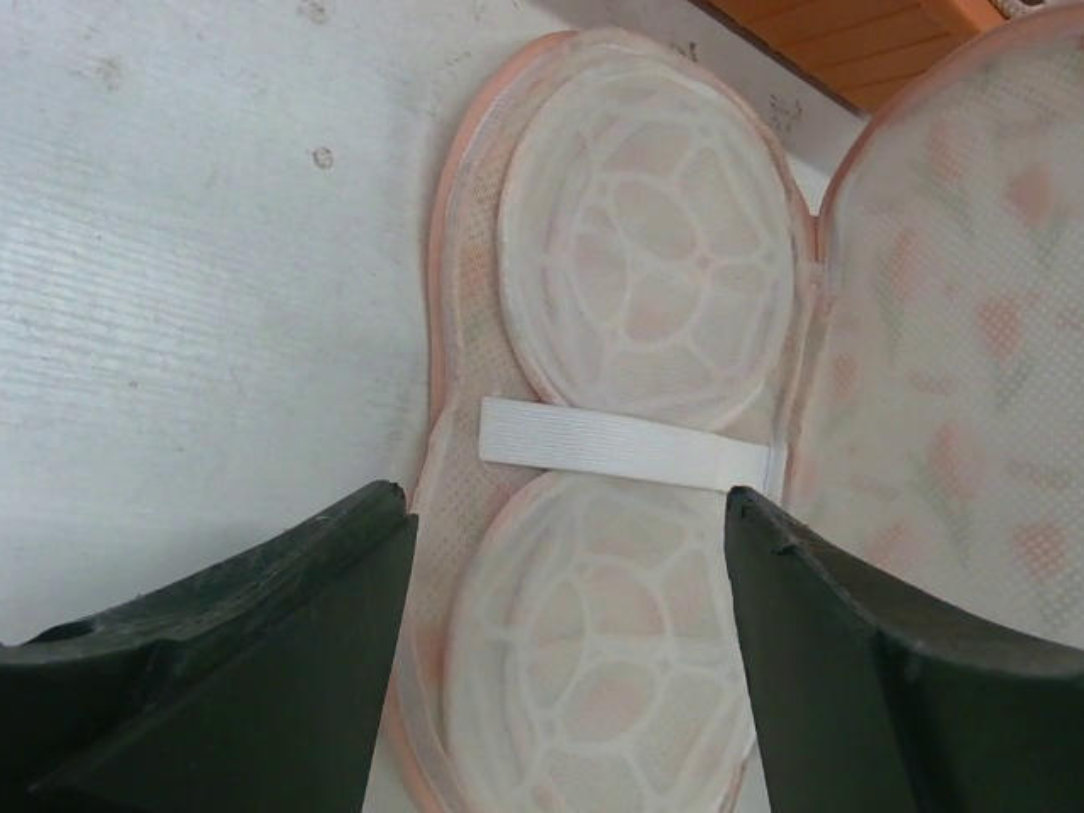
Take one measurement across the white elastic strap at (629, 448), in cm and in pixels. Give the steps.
Physical size ≈ 2.2 cm
Opposite edges: (626, 476), (634, 419)
Apparent size = √((634 - 626)² + (476 - 419)²) = 58 px
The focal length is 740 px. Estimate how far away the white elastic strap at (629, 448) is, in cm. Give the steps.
Depth = focal length · physical size / apparent size = 740 · 2.2 / 58 = 28.1 cm
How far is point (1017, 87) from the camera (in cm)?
23.5
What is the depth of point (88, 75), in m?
0.192
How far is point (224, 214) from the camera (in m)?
0.212
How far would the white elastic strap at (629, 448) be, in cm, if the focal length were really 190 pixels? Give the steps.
Depth = focal length · physical size / apparent size = 190 · 2.2 / 58 = 7.2 cm
